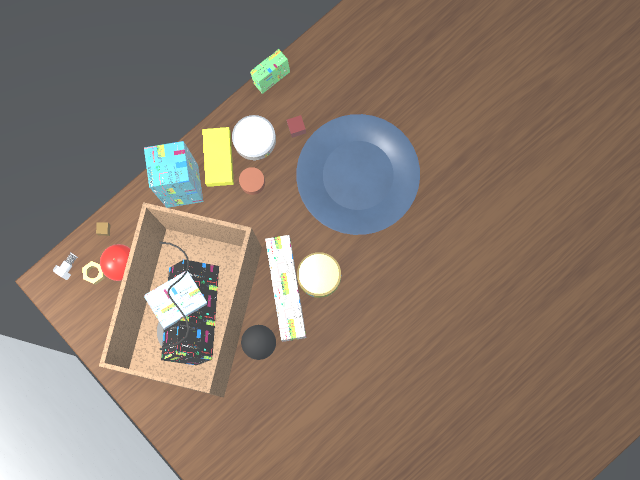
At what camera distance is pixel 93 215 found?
231.8 centimetres

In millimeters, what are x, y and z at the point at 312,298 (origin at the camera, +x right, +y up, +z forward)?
(-15, -114, 2274)

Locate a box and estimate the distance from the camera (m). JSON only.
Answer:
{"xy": [181, 296], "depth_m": 2.135}

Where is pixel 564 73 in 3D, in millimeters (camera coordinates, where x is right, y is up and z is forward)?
(487, 331, 2332)

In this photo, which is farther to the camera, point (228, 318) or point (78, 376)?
point (78, 376)

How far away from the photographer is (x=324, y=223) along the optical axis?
228.3cm

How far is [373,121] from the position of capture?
2.31 meters

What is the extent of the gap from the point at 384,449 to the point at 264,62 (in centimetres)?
77.8

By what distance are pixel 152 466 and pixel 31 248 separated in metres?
0.75

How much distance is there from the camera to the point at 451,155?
7.585ft

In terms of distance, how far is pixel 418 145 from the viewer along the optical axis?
91.25 inches

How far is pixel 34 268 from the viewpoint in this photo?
230.4 cm

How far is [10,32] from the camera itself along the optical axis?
338.8 centimetres

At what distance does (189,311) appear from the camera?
2.13 m

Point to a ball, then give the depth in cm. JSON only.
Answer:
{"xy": [258, 342], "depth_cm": 219.7}

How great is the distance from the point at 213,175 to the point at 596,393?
84.7cm

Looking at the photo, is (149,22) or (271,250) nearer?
(271,250)

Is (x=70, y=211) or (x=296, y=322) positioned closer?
(x=296, y=322)

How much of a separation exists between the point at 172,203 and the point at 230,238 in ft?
0.49
